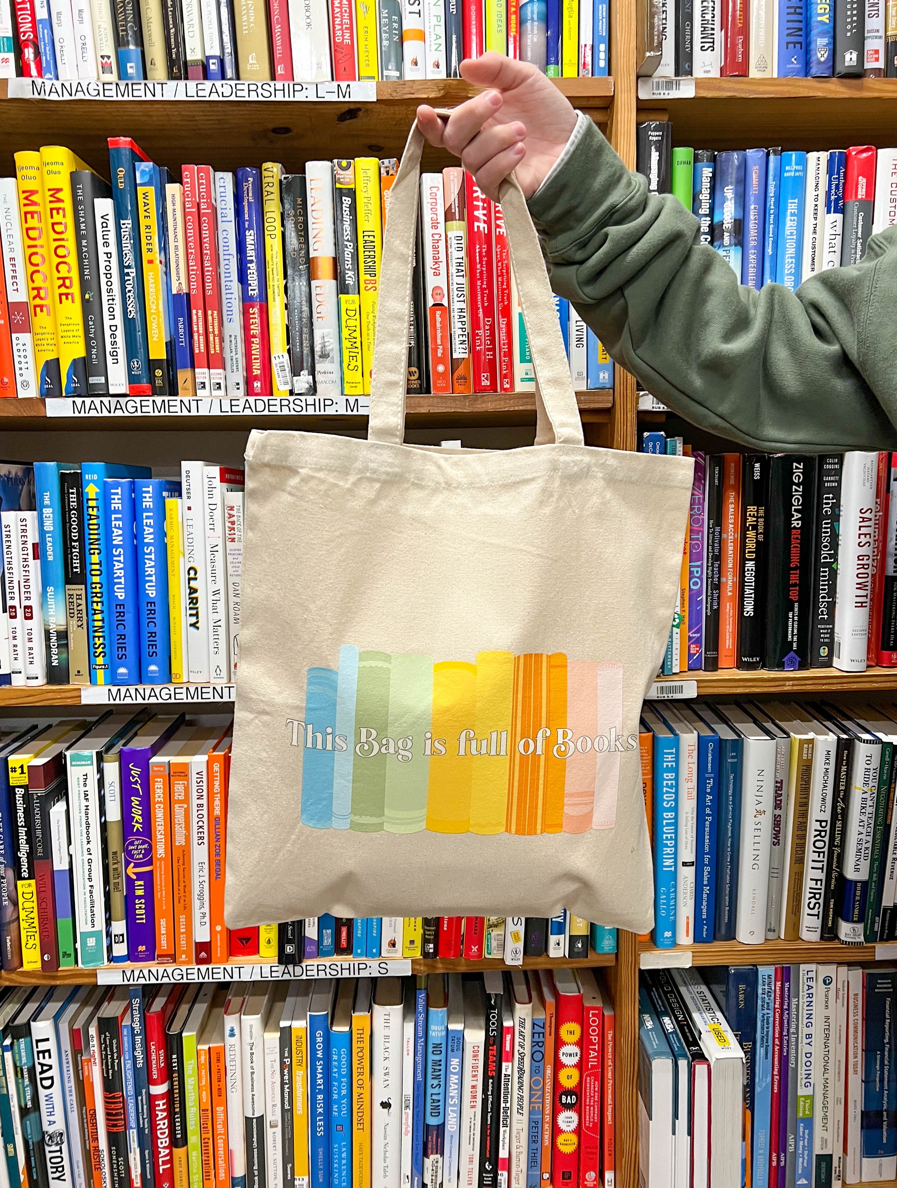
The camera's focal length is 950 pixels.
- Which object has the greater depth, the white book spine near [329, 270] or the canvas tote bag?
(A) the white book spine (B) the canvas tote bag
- A
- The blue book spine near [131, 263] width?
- 0.9 inches.
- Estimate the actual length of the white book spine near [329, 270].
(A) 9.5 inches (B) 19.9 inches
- A
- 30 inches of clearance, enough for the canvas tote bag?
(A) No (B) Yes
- B
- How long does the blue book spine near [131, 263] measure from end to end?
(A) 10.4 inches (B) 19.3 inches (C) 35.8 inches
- A
